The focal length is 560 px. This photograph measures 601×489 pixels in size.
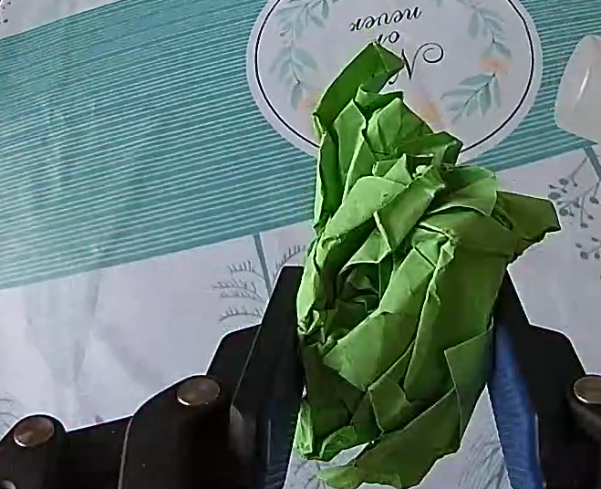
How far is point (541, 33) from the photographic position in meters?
0.343

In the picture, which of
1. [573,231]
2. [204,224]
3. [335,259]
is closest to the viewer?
[335,259]

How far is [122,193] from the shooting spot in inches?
13.45

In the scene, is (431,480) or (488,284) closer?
(488,284)

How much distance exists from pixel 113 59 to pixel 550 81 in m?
0.313

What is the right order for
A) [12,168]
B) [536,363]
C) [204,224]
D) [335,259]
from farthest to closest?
[12,168]
[204,224]
[335,259]
[536,363]

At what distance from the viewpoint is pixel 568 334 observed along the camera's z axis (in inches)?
10.62

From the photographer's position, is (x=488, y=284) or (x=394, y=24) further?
(x=394, y=24)

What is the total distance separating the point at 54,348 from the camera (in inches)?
12.18

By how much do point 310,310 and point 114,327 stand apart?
0.235 m

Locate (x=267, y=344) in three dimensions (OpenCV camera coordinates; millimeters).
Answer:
(-6, 17, 95)

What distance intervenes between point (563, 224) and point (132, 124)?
0.917ft

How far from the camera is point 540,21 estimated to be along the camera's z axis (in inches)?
13.66

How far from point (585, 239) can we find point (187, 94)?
0.879 ft

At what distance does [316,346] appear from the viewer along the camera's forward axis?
0.106 meters

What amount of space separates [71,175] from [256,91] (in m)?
0.138

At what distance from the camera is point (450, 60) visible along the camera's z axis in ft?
1.130

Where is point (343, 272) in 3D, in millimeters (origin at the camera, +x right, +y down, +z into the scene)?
(8, 5, 105)

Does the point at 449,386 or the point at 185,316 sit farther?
the point at 185,316

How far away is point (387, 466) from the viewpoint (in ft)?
0.340

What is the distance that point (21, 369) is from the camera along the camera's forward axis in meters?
0.307

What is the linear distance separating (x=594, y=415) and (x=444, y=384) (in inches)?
1.32

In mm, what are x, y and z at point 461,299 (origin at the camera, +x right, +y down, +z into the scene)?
(28, 10, 96)
